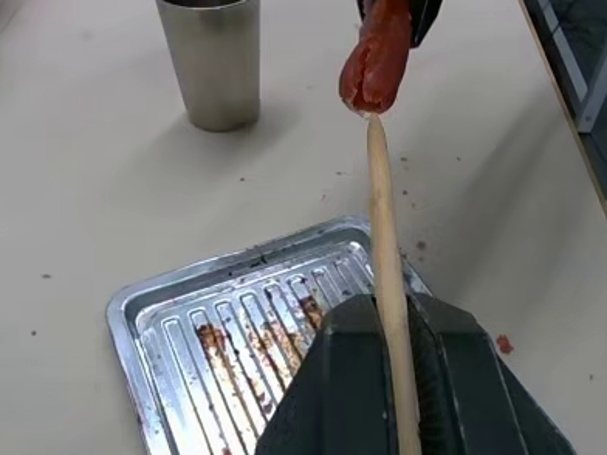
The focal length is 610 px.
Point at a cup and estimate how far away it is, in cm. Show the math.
Location: (211, 44)
Edges: (168, 46), (259, 46)
Apparent size = 259 − 168 = 91 px
Real size ≈ 5.2 cm
Depth = focal length × real size ÷ apparent size = 610 × 5.2 ÷ 91 = 34.9 cm
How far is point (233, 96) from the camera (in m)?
0.370
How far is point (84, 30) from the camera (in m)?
0.468
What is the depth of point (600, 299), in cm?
30.3
